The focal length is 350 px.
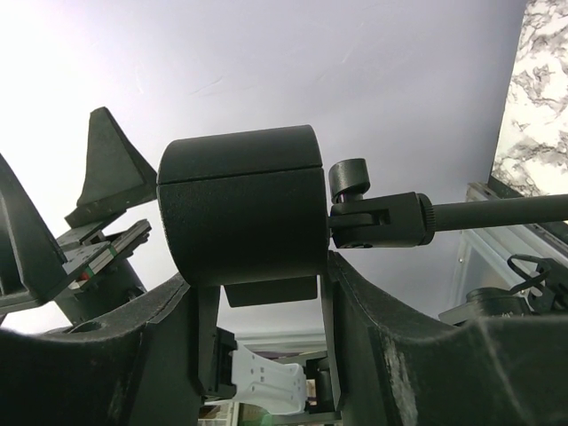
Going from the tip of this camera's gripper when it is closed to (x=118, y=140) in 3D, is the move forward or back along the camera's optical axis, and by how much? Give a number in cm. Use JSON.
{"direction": "forward", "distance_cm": 11.2}

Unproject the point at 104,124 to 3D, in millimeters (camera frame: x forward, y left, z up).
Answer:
(258, 136, 67)

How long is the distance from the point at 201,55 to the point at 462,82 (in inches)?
14.75

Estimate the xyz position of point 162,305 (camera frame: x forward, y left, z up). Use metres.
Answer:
(0.088, 0.031, -0.023)

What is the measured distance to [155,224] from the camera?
61.3 cm

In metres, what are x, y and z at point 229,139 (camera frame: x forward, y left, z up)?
(0.103, 0.017, 0.022)

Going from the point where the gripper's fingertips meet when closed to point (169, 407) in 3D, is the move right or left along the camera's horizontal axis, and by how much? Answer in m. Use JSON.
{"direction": "left", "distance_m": 0.021}

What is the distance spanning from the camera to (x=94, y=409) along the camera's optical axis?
0.056 m

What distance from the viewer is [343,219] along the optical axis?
14.4cm

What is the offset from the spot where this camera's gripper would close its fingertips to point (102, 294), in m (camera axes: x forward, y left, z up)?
(0.098, 0.125, -0.037)

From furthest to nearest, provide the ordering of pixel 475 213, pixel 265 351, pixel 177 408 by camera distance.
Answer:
pixel 265 351
pixel 475 213
pixel 177 408

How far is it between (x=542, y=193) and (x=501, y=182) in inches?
3.24

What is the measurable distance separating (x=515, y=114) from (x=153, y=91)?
498 mm

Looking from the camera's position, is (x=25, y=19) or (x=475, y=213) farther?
(x=25, y=19)

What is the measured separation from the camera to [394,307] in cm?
8.5

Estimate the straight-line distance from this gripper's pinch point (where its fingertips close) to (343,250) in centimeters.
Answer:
50.2

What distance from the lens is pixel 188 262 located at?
0.097 meters

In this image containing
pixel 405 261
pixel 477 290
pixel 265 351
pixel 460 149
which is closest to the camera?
pixel 477 290

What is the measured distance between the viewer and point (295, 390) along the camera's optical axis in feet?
1.514

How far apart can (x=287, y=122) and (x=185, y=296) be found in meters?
0.463

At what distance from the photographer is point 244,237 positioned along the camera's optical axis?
0.095m

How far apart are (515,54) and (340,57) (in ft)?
0.792

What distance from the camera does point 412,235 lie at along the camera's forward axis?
0.143 meters

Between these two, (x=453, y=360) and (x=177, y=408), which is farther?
(x=177, y=408)

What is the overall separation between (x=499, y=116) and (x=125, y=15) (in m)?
0.551

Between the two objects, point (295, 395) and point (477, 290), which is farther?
point (295, 395)

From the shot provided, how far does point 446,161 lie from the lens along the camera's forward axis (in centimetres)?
54.9
